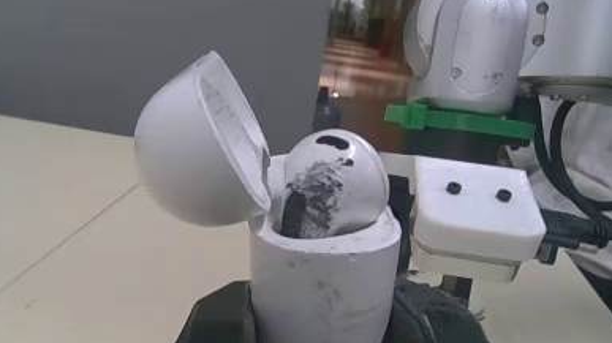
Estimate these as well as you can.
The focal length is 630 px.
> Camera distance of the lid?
73 mm.
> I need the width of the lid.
17 mm.
